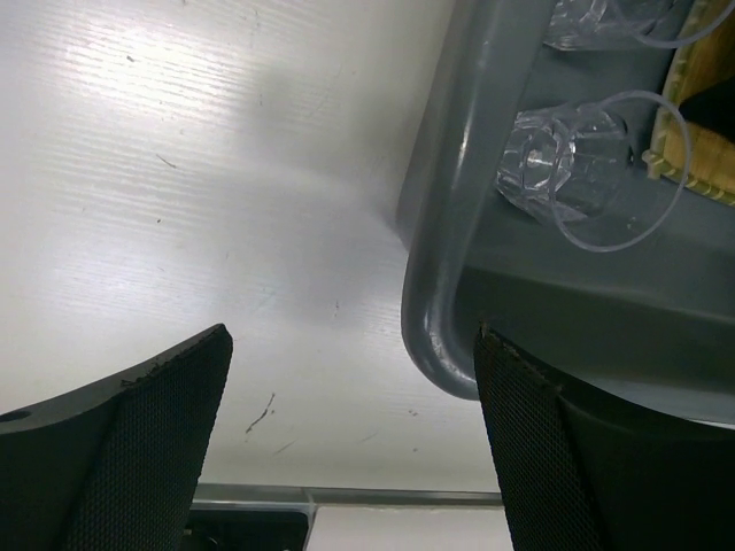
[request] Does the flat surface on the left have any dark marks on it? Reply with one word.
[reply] Yes
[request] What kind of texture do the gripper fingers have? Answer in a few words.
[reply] Fine, closely spaced ridges
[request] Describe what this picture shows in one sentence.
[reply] Two black gripper fingers reach over a table, where a grey plastic bin holds clear cups and a yellowish-tan item with a stitched-looking edge.
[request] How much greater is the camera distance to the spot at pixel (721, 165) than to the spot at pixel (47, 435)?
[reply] 11.0 inches
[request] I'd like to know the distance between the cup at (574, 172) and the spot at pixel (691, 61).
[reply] 4.1 inches
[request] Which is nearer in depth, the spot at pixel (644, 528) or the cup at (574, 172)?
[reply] the spot at pixel (644, 528)
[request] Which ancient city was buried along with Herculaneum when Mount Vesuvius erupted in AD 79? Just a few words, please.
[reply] Pompeii
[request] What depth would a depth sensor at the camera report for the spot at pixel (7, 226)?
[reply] 10.4 inches
